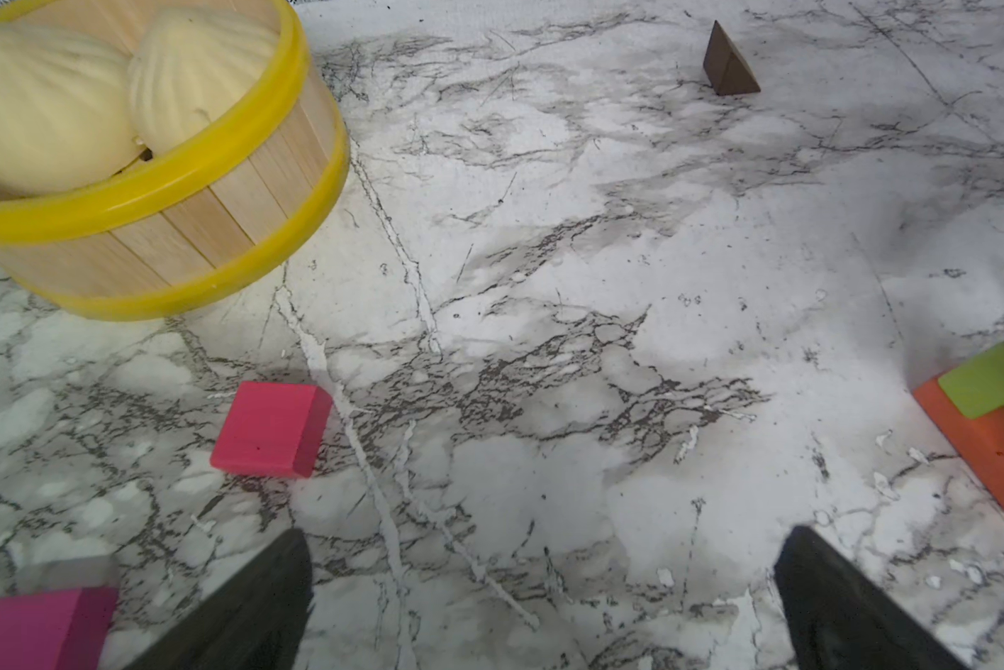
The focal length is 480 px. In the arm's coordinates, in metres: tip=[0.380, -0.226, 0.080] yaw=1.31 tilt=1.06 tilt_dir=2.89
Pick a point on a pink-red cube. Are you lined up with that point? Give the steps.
Pink-red cube: pixel (276, 416)
Where the gripper would land if lowered straight down: (537, 588)
Offset right in the image ≈ -0.095 m
Offset up in the image ≈ 0.050 m
Image right, in the arm's axes = (cos(yaw), sin(yaw)) = (cos(1.31), sin(1.31)) = (0.258, 0.966)
Image up, in the arm's axes = (-sin(yaw), cos(yaw)) = (-0.966, 0.258)
Move = offset right × image right + offset up × image up = -0.095 × (0.258, 0.966) + 0.050 × (-0.966, 0.258) = (-0.073, -0.079) m
New position = tip + move = (0.380, -0.226) + (-0.073, -0.079) = (0.307, -0.305) m
Distance to move = √((-0.073)² + (-0.079)²) = 0.108 m
Lined up (within 0.02 m)? 0.108 ≥ 0.02, so no
